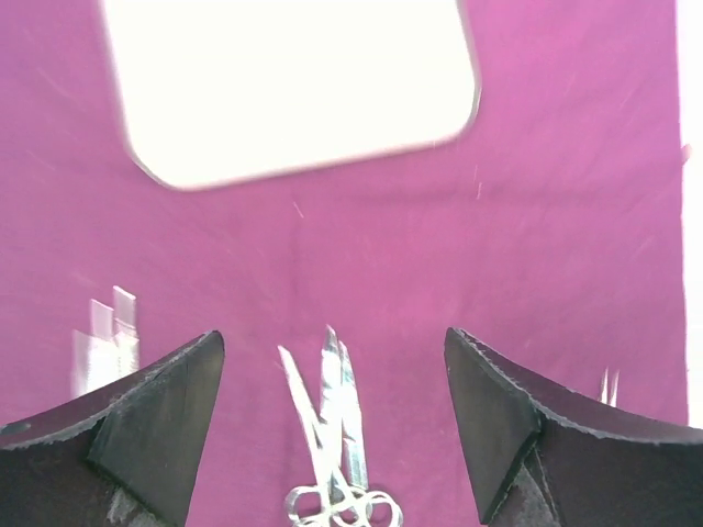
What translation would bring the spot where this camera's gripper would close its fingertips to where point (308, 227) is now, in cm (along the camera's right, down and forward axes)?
(-2.7, -5.2, 15.4)

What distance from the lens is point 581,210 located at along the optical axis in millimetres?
325

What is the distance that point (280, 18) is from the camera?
1.027 feet

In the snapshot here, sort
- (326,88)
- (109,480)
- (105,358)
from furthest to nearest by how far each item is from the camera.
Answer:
1. (326,88)
2. (105,358)
3. (109,480)

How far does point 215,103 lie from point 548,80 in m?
0.253

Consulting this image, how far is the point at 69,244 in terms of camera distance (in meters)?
0.288

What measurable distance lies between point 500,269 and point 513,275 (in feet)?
0.036

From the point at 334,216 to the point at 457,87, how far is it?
136mm

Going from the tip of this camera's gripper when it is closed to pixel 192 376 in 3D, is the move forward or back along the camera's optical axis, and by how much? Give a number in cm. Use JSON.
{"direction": "back", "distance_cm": 2.9}

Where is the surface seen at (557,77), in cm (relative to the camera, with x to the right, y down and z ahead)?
(15.5, -14.8, 33.1)

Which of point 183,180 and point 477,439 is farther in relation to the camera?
point 183,180

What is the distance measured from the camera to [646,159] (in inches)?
13.12

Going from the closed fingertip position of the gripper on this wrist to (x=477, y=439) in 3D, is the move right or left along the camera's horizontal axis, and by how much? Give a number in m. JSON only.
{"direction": "right", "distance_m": 0.040}

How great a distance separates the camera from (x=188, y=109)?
0.990ft

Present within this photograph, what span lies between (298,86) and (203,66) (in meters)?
0.069

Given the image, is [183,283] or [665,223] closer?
[183,283]

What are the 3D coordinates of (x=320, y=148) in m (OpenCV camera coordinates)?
(-0.028, -0.085, 0.306)

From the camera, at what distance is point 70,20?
299 mm

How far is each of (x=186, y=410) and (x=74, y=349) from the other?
22.5 centimetres

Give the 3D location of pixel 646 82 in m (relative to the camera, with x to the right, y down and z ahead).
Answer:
(0.230, -0.147, 0.338)

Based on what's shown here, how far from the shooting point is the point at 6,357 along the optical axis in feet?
0.918

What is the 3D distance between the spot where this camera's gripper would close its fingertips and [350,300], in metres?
0.154

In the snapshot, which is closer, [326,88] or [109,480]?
[109,480]

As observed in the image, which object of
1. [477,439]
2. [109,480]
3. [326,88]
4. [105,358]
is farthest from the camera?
[326,88]

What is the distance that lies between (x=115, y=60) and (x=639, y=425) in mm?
361

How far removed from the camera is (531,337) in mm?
314

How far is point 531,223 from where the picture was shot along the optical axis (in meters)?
0.320
